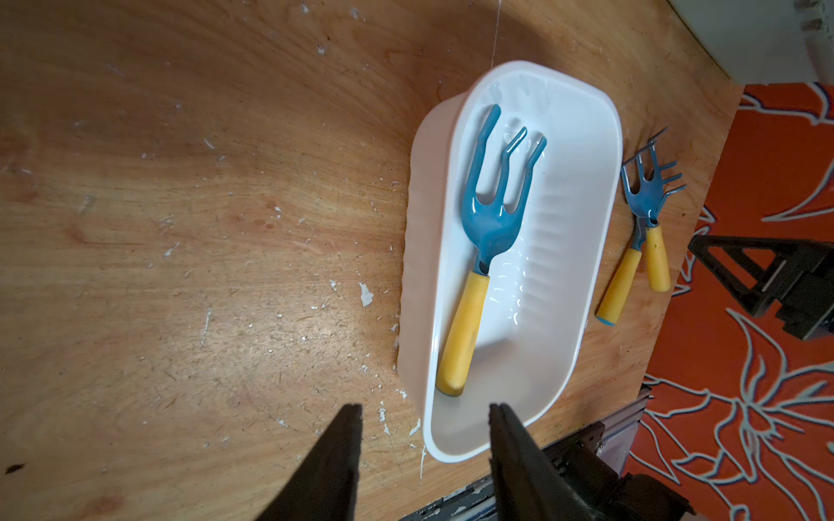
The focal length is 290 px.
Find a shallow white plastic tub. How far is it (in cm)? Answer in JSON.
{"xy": [543, 277], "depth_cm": 27.8}
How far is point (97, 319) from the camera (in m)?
0.139
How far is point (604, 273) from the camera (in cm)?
39.8
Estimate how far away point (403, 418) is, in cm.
26.2
